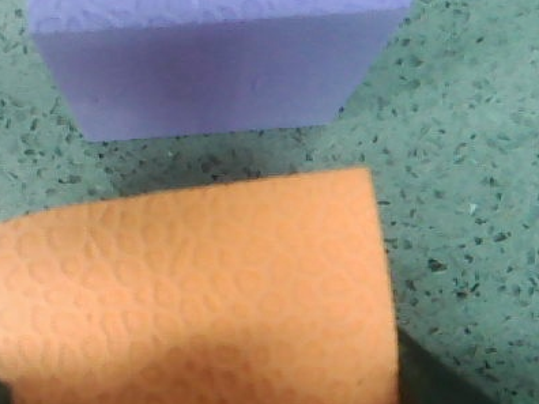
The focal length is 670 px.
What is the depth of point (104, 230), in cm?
9.5
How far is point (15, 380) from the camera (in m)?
0.09
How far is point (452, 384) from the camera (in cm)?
9.0
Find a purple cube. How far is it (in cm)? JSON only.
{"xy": [193, 22], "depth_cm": 10.3}
